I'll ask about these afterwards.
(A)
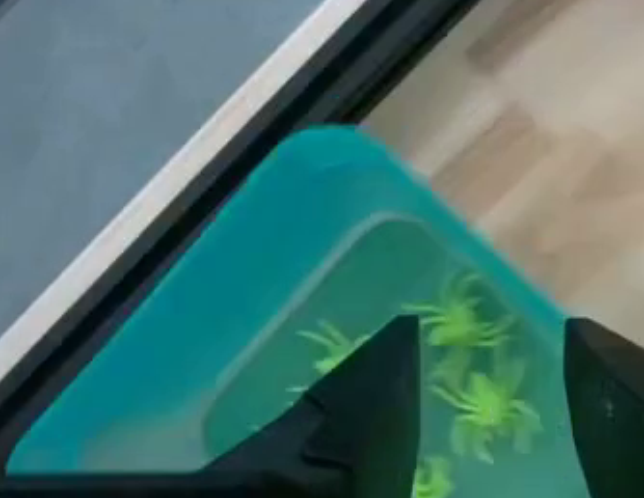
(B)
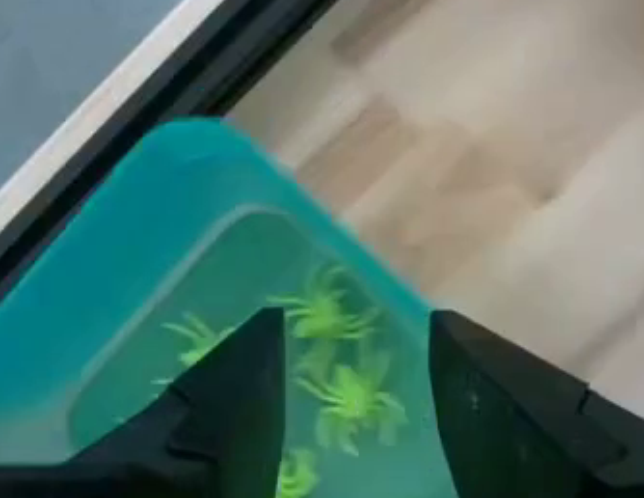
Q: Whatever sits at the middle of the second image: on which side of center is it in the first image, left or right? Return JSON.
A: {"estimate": "right"}
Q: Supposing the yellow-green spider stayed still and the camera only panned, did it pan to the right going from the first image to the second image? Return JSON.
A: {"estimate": "yes"}
